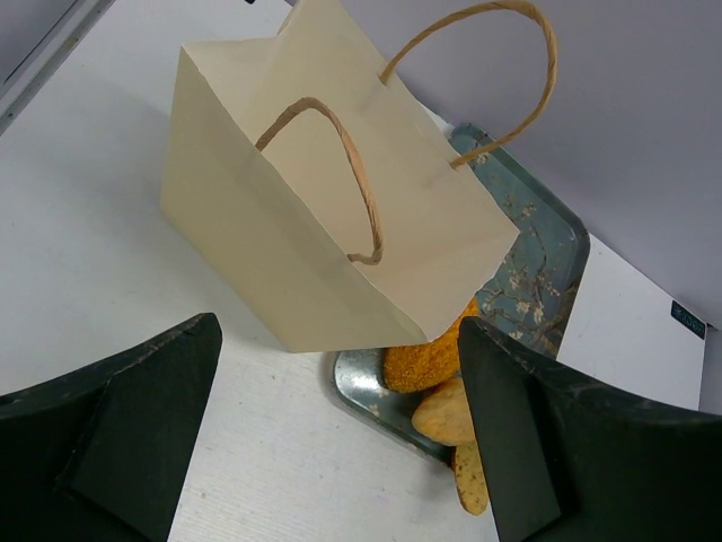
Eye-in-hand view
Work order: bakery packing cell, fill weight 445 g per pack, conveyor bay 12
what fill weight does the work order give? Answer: 445 g per pack
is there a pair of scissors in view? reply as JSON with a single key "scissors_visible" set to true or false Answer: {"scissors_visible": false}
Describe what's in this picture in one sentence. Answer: An open cream paper bag with twisted handles stands on a white surface, partly covering a floral-patterned tray with bread-like items at its near end, with two dark gripper jaws in the foreground.
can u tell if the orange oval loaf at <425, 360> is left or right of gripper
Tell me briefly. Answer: Pretty sure it's right.
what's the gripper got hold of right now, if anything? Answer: Nothing, it looks empty
